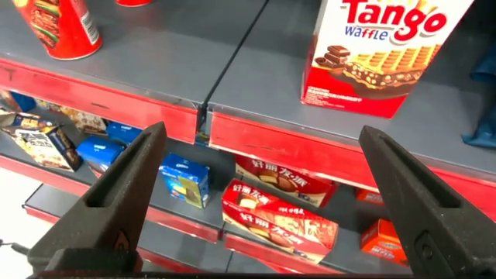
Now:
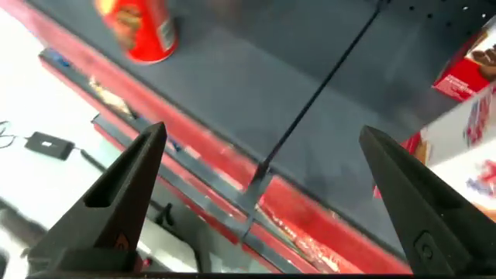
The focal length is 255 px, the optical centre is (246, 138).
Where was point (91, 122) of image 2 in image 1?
[23, 206]
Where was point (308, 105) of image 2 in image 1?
[230, 61]
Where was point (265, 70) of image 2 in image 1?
[187, 46]
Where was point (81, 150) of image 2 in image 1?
[12, 245]
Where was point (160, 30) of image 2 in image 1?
[82, 21]
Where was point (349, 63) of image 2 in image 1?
[256, 31]
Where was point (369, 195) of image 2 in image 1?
[298, 105]
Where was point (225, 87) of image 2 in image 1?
[154, 62]
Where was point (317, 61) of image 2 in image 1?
[230, 34]
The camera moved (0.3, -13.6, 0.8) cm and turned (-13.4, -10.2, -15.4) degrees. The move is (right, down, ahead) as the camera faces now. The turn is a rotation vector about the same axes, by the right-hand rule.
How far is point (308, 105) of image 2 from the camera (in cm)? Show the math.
Match in image 1: (230, 61)
Lens distortion: small
With the camera's turn undone = (230, 61) rotated by (13.4, 10.2, 15.4) degrees = (308, -7)
Shift in y = -7 − 105 = -112 px
Pixels from centre = -7 − 138 = -145 px
Depth = (focal length × move down − pixels from centre × move ahead) / shift = (255 × (-13.6) − (-145) × 0.8) / (-112) = (-3468 − (-116)) / (-112) = -3352 / (-112) = 29.9 cm
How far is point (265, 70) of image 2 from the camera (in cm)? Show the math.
Match in image 1: (187, 46)
Lens distortion: small
With the camera's turn undone = (187, 46) rotated by (13.4, 10.2, 15.4) degrees = (266, -34)
Shift in y = -34 − 70 = -104 px
Pixels from centre = -34 − 138 = -172 px
Depth = (focal length × move down − pixels from centre × move ahead) / shift = (255 × (-13.6) − (-172) × 0.8) / (-104) = (-3468 − (-137.6)) / (-104) = -3330.4 / (-104) = 32.0 cm
